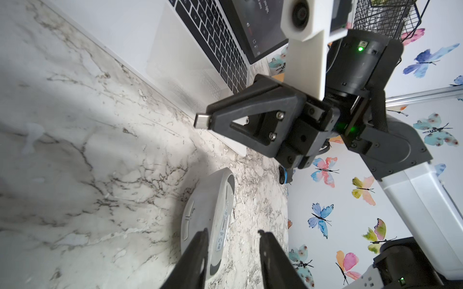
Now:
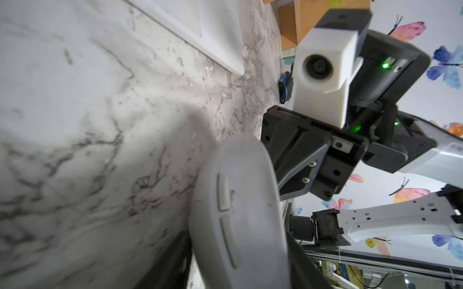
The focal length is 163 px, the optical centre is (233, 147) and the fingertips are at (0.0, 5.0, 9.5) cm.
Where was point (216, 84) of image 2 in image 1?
[227, 158]
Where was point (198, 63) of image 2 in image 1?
[221, 147]
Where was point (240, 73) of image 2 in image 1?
[243, 154]
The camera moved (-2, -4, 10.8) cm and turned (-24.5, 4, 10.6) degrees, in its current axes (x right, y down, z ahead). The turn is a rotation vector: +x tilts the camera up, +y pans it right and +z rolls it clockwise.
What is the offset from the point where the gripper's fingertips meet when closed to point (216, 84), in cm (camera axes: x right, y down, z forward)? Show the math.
In image 1: (227, 158)
Lens distortion: small
With the camera's turn undone = (227, 158) rotated by (24.5, -4, -10.6) degrees = (210, 88)
Shift in x = 210 − 216 = -6 px, too small to triangulate
Depth by eye ≈ 14.8 cm
Right of the camera ≈ -1.6 cm
Down from the camera ≈ -5.3 cm
Offset = (right, down, depth) − fingertips = (-1.6, -5.3, 14.8) − (0.0, 5.0, 9.5) = (-1.6, -10.3, 5.3) cm
Would closing now pinch that exact spot? no
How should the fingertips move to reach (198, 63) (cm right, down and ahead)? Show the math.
In image 1: (221, 147)
Lens distortion: small, but non-square pixels can throw off triangulation
Depth by eye ≈ 12.4 cm
Right of the camera ≈ -2.7 cm
Down from the camera ≈ -6.0 cm
Offset = (right, down, depth) − fingertips = (-2.7, -6.0, 12.4) − (0.0, 5.0, 9.5) = (-2.7, -11.0, 2.9) cm
Would closing now pinch that exact spot? no
